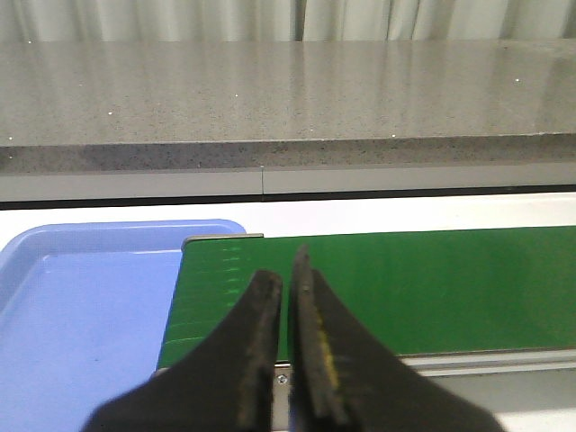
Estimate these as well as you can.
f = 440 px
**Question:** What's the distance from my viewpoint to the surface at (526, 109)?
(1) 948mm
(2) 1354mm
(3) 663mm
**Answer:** 3

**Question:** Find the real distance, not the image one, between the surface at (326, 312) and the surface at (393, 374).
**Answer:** 23mm

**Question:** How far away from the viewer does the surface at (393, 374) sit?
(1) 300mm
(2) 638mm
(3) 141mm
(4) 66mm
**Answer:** 4

